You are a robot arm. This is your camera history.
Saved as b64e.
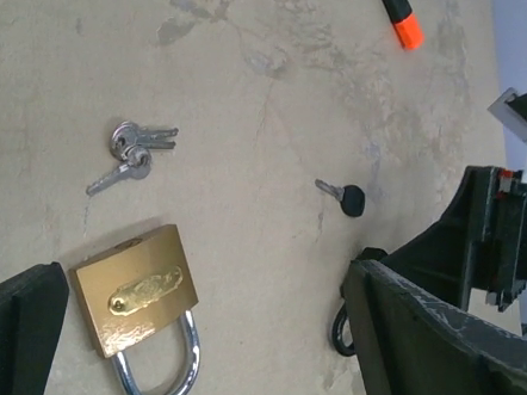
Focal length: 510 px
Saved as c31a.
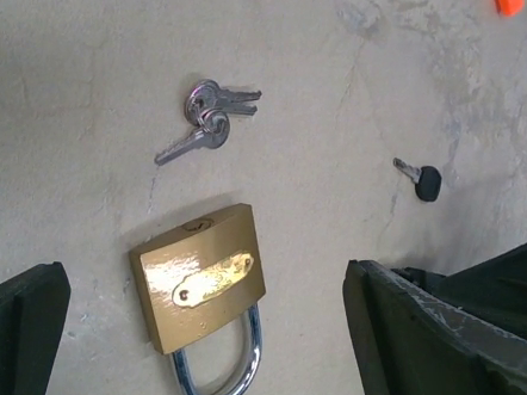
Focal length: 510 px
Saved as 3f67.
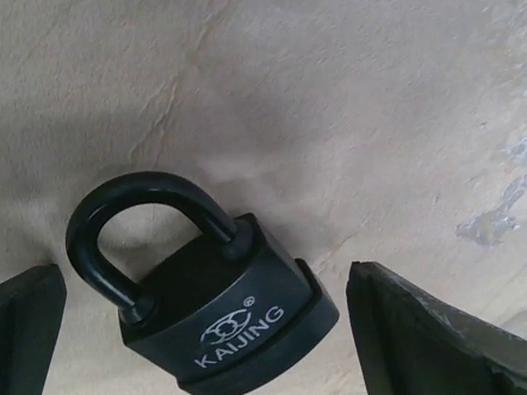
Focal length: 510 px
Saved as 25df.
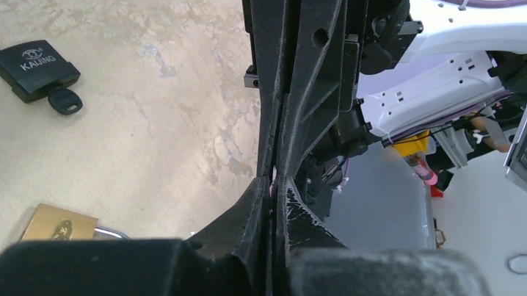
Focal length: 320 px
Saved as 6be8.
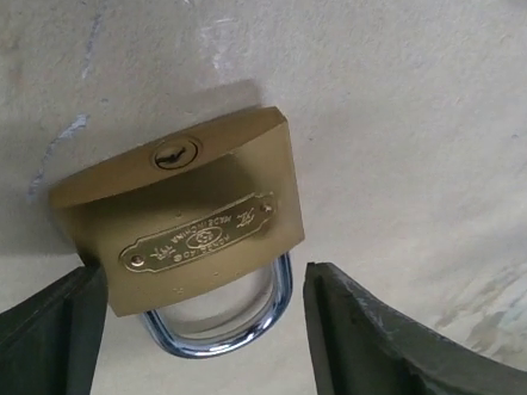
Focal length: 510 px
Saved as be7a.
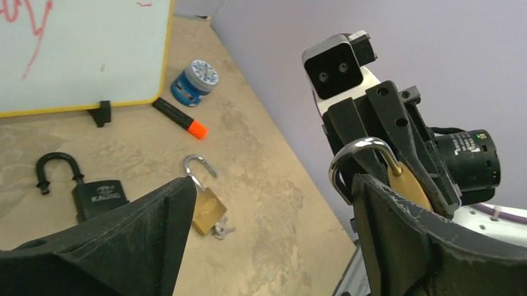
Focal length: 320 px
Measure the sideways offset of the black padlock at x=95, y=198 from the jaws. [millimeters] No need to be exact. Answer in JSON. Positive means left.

{"left_mm": 218}

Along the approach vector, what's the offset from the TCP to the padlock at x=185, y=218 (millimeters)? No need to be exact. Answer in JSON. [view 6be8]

{"answer_mm": 6}

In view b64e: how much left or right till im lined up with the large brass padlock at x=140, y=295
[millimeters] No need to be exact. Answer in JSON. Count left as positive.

{"left_mm": 43}

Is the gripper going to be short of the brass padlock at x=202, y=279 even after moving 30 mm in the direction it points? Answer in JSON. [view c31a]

{"answer": true}

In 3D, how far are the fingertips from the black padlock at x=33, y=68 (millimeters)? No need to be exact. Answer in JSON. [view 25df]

{"answer_mm": 297}

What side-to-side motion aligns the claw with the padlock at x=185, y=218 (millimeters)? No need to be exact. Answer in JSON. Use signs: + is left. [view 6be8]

{"left_mm": 6}

